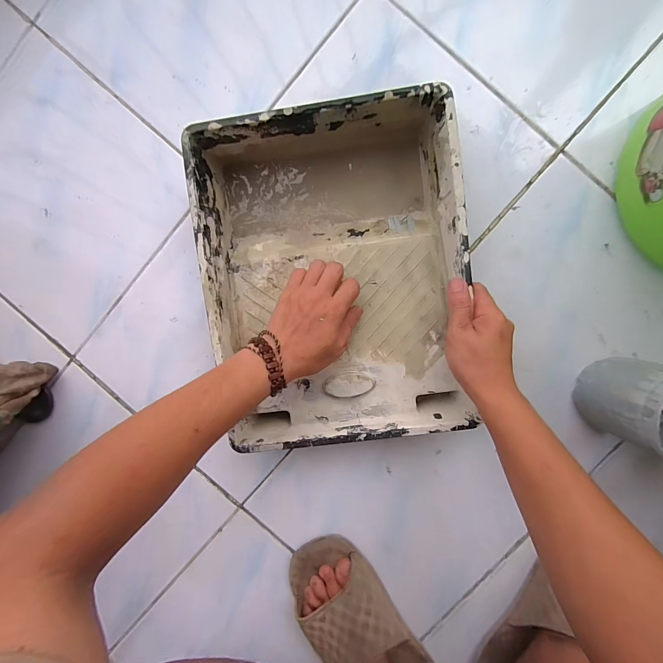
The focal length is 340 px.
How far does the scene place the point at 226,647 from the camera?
0.476 metres

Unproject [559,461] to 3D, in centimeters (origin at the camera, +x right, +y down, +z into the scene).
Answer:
(18.1, 10.3, 26.8)

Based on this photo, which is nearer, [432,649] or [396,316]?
[396,316]

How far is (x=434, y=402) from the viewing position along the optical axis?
0.408m

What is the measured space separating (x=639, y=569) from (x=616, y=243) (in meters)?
0.347

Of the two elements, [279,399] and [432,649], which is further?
[432,649]

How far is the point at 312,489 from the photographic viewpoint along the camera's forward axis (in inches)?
17.55

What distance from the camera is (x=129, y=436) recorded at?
0.764 feet

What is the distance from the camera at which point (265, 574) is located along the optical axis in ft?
1.535

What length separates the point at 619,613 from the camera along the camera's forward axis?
0.220 meters

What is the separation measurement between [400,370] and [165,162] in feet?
1.287

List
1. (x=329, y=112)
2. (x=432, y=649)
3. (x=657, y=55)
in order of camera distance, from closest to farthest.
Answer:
1. (x=329, y=112)
2. (x=657, y=55)
3. (x=432, y=649)

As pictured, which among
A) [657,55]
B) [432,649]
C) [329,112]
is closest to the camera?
[329,112]

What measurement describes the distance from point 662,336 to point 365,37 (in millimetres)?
512

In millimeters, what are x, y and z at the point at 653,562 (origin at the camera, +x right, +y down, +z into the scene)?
(214, 154, 225)

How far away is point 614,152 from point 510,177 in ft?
0.395

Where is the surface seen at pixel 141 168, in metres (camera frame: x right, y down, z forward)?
(-0.245, -0.210, 0.436)

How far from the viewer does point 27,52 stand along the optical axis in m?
0.437

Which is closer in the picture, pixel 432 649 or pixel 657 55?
pixel 657 55

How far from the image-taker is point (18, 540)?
0.614 feet

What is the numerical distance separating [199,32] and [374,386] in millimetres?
495

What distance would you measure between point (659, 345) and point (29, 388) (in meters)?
0.779

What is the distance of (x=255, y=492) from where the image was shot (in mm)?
451
